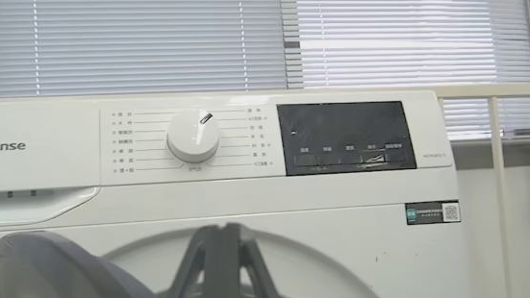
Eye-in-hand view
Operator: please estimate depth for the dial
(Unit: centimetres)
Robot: approximately 47.9 cm
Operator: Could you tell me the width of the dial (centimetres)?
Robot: approximately 5.4 cm
